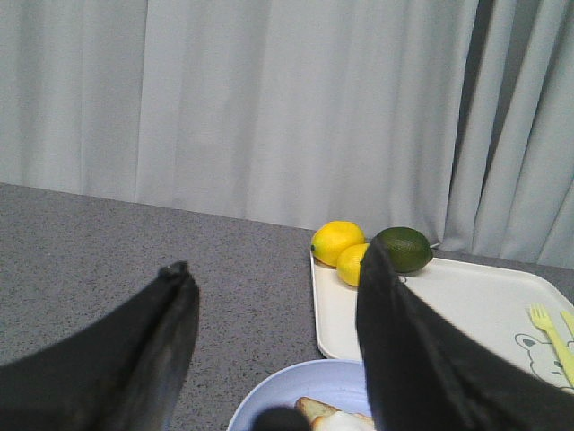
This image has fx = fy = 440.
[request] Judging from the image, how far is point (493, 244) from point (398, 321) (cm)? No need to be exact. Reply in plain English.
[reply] The distance of point (493, 244) from point (398, 321) is about 76 cm.
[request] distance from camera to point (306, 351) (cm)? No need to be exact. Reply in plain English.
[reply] In this image, the depth of point (306, 351) is roughly 47 cm.
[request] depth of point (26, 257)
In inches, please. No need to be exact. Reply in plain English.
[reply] From the viewpoint of this photo, point (26, 257) is 22 in away.
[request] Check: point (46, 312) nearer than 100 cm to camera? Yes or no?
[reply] Yes.
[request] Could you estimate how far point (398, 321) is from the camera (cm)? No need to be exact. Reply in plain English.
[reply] In this image, the depth of point (398, 321) is roughly 9 cm.
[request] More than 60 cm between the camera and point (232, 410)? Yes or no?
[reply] No.
